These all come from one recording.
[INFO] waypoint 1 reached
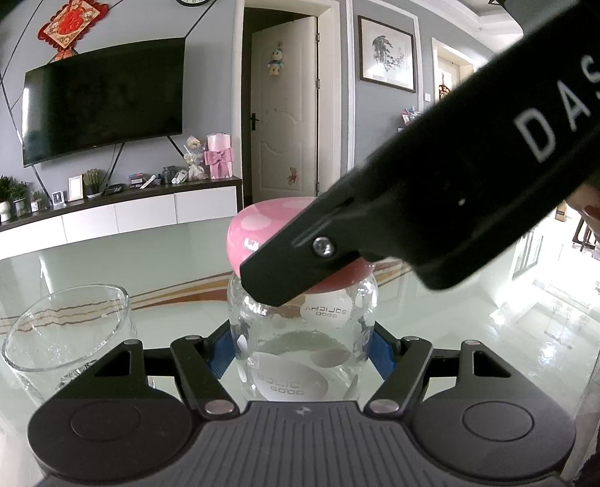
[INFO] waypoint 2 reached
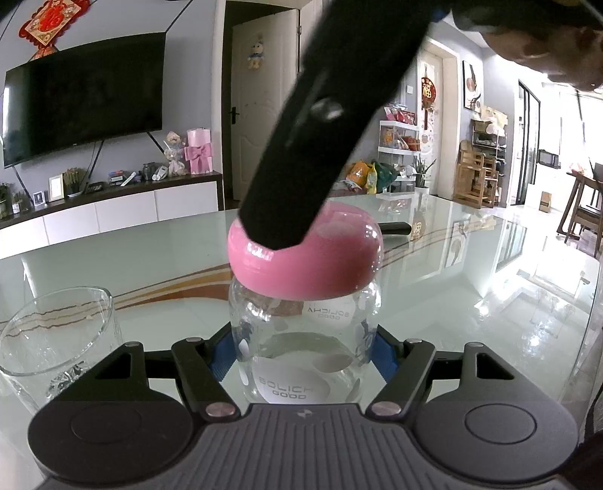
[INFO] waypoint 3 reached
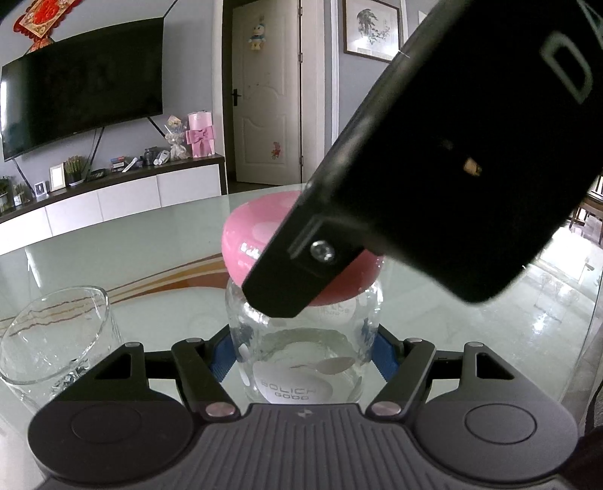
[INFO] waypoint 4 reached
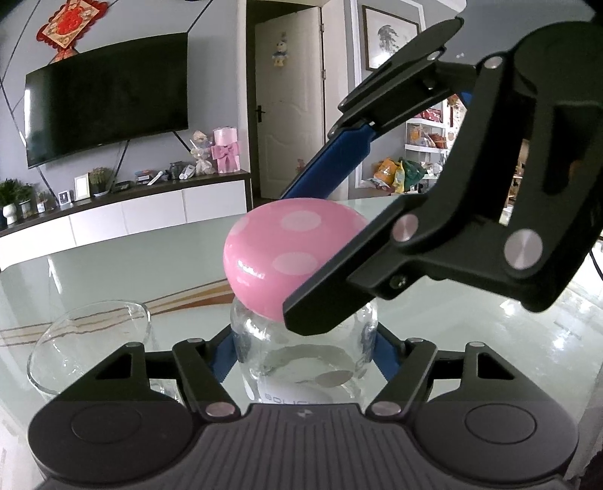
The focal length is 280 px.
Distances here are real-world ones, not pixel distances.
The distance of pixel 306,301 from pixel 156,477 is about 6 cm.
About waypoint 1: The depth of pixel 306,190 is 208 cm.
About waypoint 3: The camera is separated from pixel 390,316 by 25 cm.
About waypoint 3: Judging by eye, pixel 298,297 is 8 cm from the camera.
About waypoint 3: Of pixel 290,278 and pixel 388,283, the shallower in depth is pixel 290,278.
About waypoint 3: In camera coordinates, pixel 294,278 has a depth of 8 cm.
